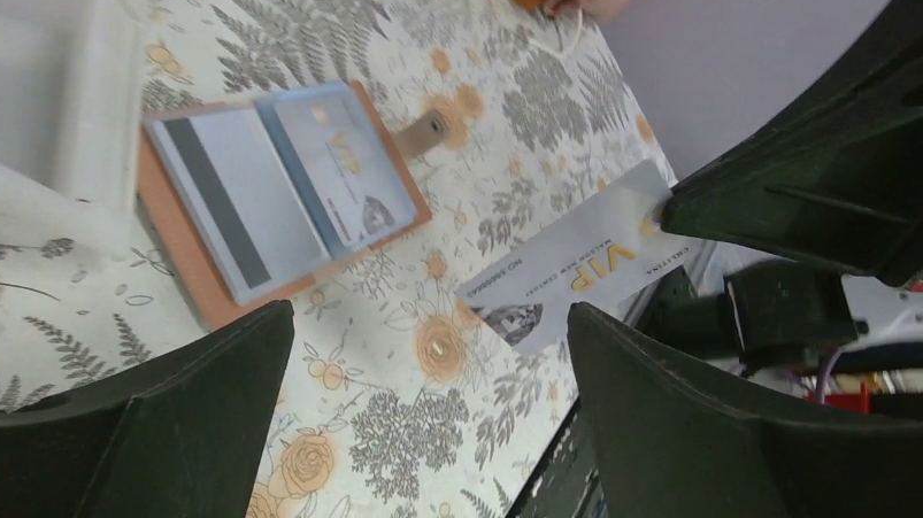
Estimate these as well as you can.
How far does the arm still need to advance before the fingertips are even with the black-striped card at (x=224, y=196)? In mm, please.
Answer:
About 87 mm along the axis.
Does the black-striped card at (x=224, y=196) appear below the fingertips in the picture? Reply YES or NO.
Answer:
NO.
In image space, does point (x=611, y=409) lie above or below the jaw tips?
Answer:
Point (x=611, y=409) appears below the jaw tips in the photo.
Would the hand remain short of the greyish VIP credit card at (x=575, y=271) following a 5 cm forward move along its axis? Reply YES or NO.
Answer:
NO
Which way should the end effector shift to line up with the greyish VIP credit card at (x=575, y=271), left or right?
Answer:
Right, no doubt.
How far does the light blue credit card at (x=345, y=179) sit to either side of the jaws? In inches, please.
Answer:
Maybe 2.0 in to the left.
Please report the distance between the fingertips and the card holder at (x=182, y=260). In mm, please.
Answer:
Close to 131 mm.
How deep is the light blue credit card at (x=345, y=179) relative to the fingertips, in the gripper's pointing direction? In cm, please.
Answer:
Approx. 12.8 cm.
